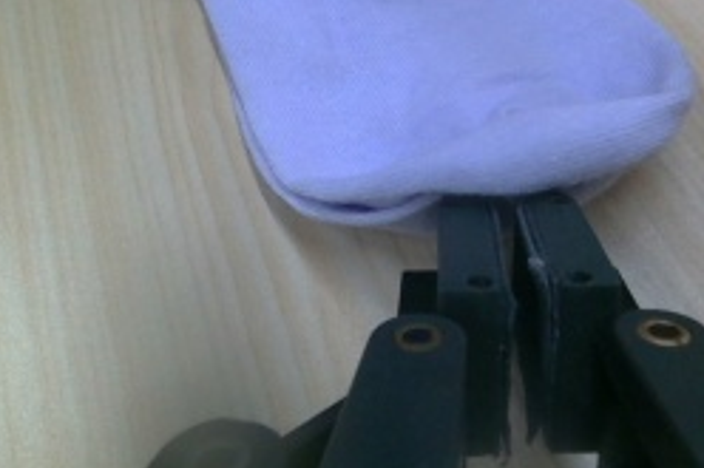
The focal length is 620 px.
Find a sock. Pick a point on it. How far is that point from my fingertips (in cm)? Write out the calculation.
Where the fingertips would meet: at (495, 248), depth ≈ 11.2 cm
Sock: at (449, 66), depth ≈ 11.8 cm
Ahead = object depth − fingertip depth = 11.8 − 11.2 = 0.6 cm
Right of the fingertips ≈ -0.8 cm
Down from the fingertips ≈ -3.4 cm
Straight-line distance = √(ahead² + right² + down²) = √(0.6² + (-0.8)² + (-3.4)²) = 3.5 cm
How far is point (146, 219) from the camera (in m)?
0.123
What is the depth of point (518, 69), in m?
0.116
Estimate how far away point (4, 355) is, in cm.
11.2
